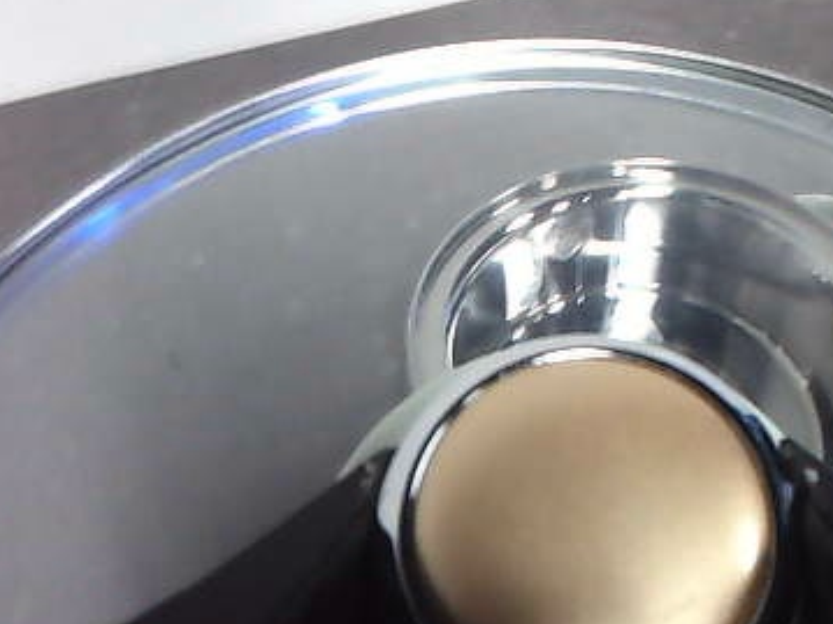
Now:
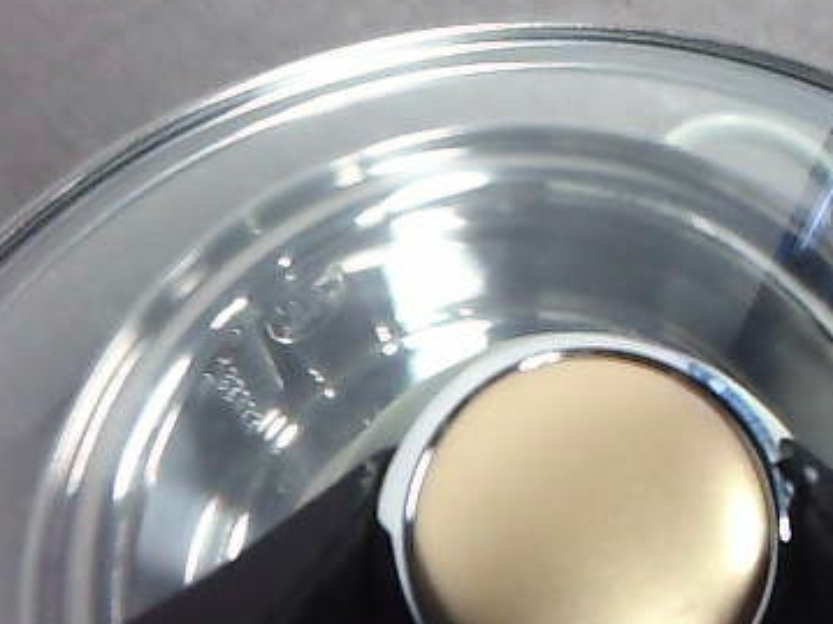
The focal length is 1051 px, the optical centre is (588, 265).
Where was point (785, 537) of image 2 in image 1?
moved
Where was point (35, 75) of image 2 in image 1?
[435, 119]
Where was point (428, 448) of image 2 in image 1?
moved
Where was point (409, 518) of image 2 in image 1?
moved
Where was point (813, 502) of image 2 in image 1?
on the gripper
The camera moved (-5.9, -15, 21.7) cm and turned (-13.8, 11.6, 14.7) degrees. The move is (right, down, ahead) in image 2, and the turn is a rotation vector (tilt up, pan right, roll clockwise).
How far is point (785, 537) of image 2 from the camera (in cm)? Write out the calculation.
Match in image 1: it moved, so can't triangulate
Estimated depth ≈ 11.3 cm
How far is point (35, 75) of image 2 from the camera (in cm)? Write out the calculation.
Match in image 1: (435, 119)
Lens distortion: small
Corrected for the turn = (435, 119) rotated by (13.8, -11.6, -14.7) degrees = (120, -88)
Shift in y = -88 - 75 = -163 px
Pixels from centre = -88 - 265 = -353 px
Depth = (focal length * move down - pixels from centre * move ahead) / shift = (1051 * (-15) - (-353) * 21.7) / (-163) = (-15765 - (-7660.1)) / (-163) = -8104.9 / (-163) = 49.7 cm
